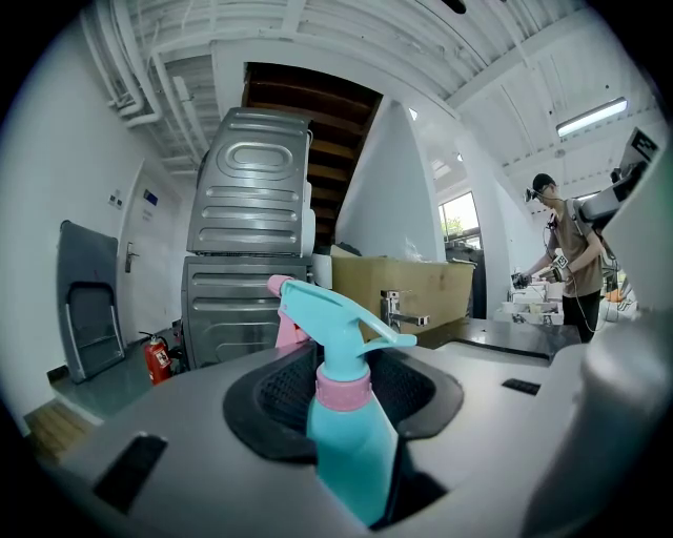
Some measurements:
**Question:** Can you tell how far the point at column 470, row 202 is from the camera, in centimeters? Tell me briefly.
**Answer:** I'd estimate 264 centimetres.

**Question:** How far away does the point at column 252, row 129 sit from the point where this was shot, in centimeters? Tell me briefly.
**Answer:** That's 59 centimetres.

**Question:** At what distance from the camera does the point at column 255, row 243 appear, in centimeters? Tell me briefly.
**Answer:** The point at column 255, row 243 sits about 59 centimetres away.

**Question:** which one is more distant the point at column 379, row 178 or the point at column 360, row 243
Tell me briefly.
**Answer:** Farther: the point at column 360, row 243

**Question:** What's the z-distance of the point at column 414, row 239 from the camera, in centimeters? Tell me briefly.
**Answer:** It's roughly 108 centimetres from the lens.

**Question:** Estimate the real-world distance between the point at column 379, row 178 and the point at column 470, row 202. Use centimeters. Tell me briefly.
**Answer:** About 267 centimetres.

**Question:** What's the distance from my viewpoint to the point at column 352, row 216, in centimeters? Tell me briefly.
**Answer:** That's 203 centimetres.

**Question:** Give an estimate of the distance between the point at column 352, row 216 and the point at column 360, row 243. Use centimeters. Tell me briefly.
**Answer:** Estimated: 42 centimetres.

